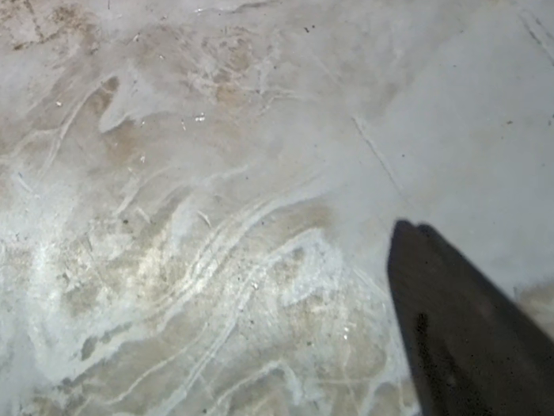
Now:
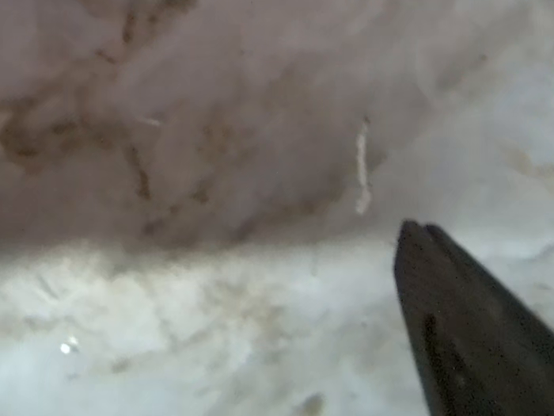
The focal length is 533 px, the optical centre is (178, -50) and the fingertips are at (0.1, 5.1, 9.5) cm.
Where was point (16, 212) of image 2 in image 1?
out of view
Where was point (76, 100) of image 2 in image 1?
out of view
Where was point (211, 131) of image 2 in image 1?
out of view
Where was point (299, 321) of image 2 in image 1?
[102, 33]
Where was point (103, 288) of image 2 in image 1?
[9, 6]
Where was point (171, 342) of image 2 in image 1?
[40, 37]
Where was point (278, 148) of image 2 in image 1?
out of view
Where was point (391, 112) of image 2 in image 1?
out of view
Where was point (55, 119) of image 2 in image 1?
out of view
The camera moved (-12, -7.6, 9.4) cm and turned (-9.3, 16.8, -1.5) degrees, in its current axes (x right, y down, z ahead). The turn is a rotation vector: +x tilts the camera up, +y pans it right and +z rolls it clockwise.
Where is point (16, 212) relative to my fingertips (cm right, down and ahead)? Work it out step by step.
Match in image 1: out of view, so can't triangulate
Estimated depth ≈ 9.8 cm
Right of the camera ≈ -3.0 cm
Down from the camera ≈ 4.5 cm
From the fingertips = (right, down, depth) - fingertips = (-3.0, 4.5, 9.8) - (0.1, 5.1, 9.5) = (-3.1, -0.6, 0.3) cm
Between the fingers? maybe
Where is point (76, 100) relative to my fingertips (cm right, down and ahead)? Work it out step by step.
Match in image 1: out of view, so can't triangulate
Estimated depth ≈ 9.7 cm
Right of the camera = (x - centre x) × depth / focal length = (76 - 178) × 9.7 / 533 = -1.9 cm
Down from the camera = (y - centre y) × depth / focal length = (100 - (-50)) × 9.7 / 533 = 2.7 cm
From the fingertips = (right, down, depth) - fingertips = (-1.9, 2.7, 9.7) - (0.1, 5.1, 9.5) = (-2.0, -2.4, 0.2) cm
Between the fingers? no
